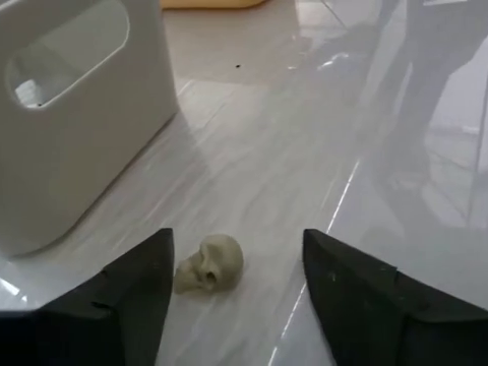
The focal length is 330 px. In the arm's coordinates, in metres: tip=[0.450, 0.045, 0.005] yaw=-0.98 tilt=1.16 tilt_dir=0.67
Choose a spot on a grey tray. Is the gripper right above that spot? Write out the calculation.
Grey tray: at (14, 121)
Where the gripper would land: (239, 243)
Gap right in the picture ~ -0.064 m
Gap up in the picture ~ 0.021 m
Picture right, in the arm's axes = (cos(yaw), sin(yaw)) = (cos(-0.98), sin(-0.98)) = (0.557, -0.830)
Picture up, in the arm's axes = (-sin(yaw), cos(yaw)) = (0.830, 0.557)
Move = gap right * picture right + gap up * picture up = -0.064 * (0.557, -0.830) + 0.021 * (0.830, 0.557) = (-0.018, 0.065) m
Goal = tip + move = (0.450, 0.045) + (-0.018, 0.065) = (0.432, 0.110) m
Distance to move = sqrt((-0.018)**2 + 0.065**2) = 0.067 m
Lined up (within 0.02 m)? 0.067 >= 0.02, so no
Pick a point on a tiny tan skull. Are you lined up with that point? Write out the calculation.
Tiny tan skull: at (211, 265)
Where the gripper would land: (239, 243)
Gap right in the picture ~ -0.009 m
Gap up in the picture ~ -0.008 m
Picture right, in the arm's axes = (cos(yaw), sin(yaw)) = (cos(-0.98), sin(-0.98)) = (0.557, -0.830)
Picture up, in the arm's axes = (-sin(yaw), cos(yaw)) = (0.830, 0.557)
Move = gap right * picture right + gap up * picture up = -0.009 * (0.557, -0.830) + (-0.008) * (0.830, 0.557) = (-0.012, 0.003) m
Goal = tip + move = (0.450, 0.045) + (-0.012, 0.003) = (0.438, 0.048) m
Distance to move = sqrt((-0.012)**2 + 0.003**2) = 0.012 m
Lined up (within 0.02 m)? 0.012 < 0.02, so yes
